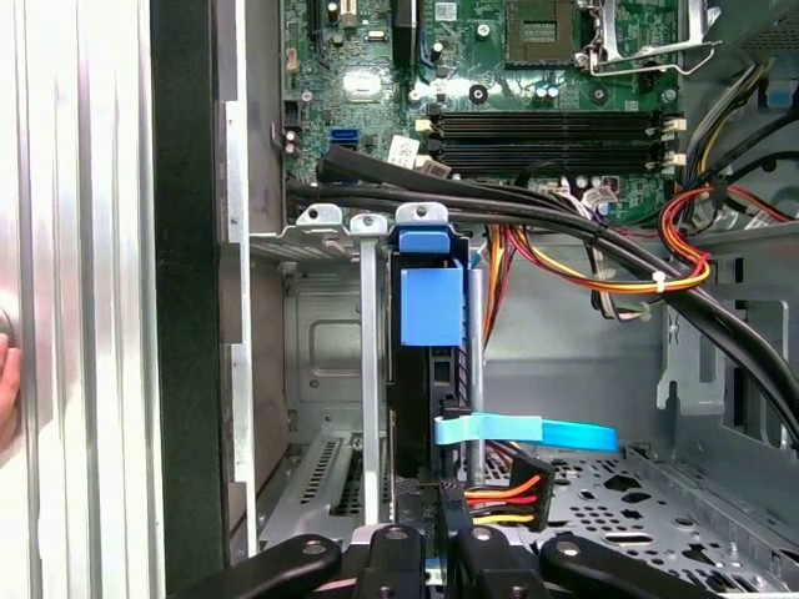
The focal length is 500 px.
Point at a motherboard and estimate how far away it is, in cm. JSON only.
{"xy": [483, 90], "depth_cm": 30.1}
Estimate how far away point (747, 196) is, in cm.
26.1
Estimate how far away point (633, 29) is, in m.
0.300
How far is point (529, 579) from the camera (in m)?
0.089
